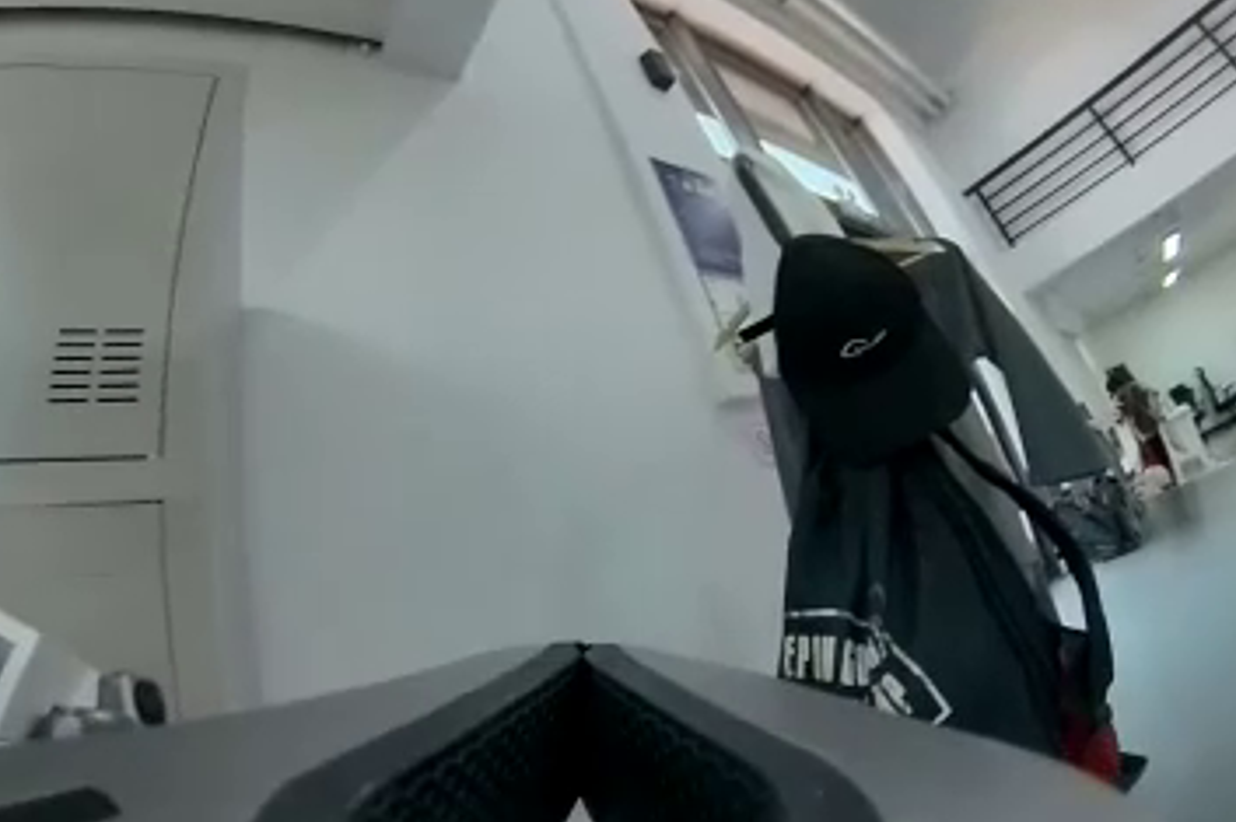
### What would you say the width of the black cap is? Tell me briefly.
The estimated width of the black cap is 16.2 cm.

